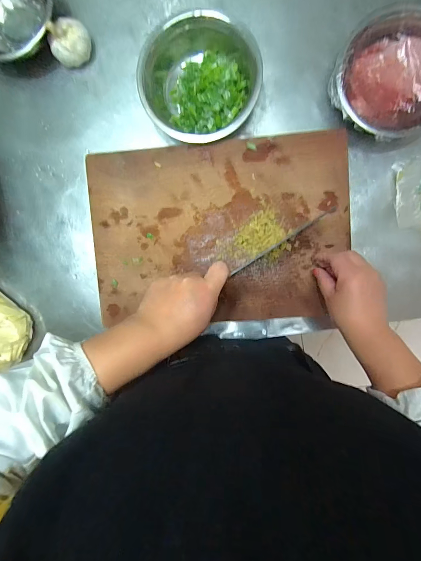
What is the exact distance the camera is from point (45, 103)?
1.618ft

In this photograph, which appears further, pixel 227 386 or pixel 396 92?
pixel 396 92

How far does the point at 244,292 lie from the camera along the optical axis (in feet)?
1.531

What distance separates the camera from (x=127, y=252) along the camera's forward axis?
0.475 m

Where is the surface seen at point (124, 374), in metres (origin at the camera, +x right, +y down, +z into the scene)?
(-0.086, 0.094, 0.300)

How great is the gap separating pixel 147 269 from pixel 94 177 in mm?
163

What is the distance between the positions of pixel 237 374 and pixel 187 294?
0.119 metres

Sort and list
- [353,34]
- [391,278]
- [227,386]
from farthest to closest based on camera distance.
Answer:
[391,278] > [353,34] > [227,386]

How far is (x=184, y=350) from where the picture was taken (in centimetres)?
36.7

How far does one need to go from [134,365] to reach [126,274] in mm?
205

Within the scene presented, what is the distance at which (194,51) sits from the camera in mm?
478

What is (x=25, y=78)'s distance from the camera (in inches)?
19.19

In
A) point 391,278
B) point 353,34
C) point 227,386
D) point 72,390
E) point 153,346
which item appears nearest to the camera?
point 72,390

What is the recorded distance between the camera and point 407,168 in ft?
1.442

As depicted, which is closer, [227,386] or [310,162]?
[227,386]

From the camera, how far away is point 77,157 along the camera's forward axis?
498 millimetres

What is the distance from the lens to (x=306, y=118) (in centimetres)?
45.8

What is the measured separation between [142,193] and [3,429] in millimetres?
348

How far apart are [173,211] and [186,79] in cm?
20.9

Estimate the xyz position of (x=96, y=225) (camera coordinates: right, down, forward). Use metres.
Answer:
(-0.180, -0.087, 0.473)

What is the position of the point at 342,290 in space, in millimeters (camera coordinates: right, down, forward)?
(164, 12, 372)

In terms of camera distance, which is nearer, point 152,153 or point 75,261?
point 152,153

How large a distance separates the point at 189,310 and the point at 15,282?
0.375 meters
